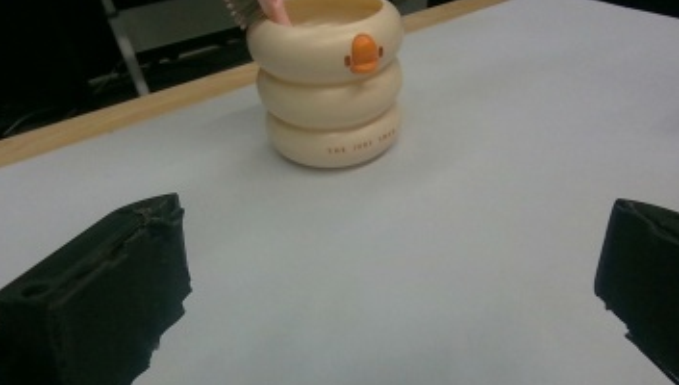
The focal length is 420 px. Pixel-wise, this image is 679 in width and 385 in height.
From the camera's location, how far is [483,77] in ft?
1.31

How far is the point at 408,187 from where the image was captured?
0.28 m

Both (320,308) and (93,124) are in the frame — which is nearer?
(320,308)

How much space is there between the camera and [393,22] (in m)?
0.26

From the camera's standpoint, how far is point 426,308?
0.21 m

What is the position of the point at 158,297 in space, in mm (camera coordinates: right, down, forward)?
(-33, 19, 76)

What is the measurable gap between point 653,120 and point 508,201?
6.55 inches

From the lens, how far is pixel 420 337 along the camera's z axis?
19.5 cm

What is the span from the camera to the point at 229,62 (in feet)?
6.65

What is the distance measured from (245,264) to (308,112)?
102mm

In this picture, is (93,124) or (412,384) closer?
(412,384)

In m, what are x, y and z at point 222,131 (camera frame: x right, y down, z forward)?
(-0.098, -0.050, 0.352)

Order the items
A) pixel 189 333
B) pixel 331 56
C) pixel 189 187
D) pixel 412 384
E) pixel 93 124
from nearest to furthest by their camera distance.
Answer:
pixel 412 384, pixel 189 333, pixel 331 56, pixel 189 187, pixel 93 124

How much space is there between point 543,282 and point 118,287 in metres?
0.21

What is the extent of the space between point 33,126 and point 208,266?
182.0cm

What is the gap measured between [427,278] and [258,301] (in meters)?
0.09

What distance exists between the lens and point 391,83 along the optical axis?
0.908 feet

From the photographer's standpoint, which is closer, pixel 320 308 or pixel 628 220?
pixel 628 220

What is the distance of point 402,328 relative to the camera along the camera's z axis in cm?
20.0

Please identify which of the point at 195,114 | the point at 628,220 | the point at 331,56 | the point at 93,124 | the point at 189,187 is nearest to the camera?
the point at 628,220

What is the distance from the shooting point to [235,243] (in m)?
0.25

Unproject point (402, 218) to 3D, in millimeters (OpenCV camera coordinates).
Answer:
(39, 16, 258)

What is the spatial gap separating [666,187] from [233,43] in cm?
211.4
